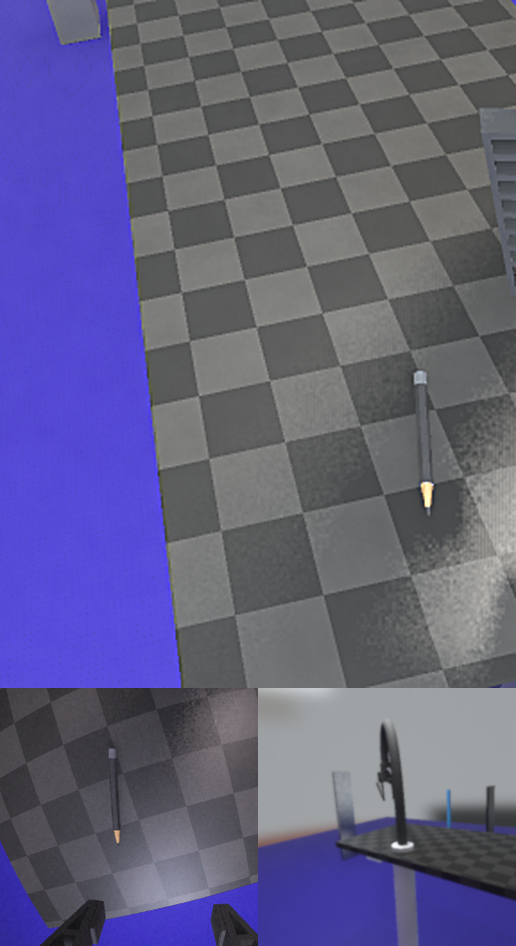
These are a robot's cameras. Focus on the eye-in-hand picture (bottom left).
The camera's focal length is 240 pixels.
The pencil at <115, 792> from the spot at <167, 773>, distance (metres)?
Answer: 0.064 m.
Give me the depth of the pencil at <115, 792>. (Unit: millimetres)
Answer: 270 mm.
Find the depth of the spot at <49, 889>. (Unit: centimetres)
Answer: 33.5 cm.
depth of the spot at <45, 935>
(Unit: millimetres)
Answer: 1650 mm.
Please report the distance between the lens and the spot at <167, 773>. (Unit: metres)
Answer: 0.263 m.
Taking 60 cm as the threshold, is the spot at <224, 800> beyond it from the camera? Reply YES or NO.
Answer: NO.
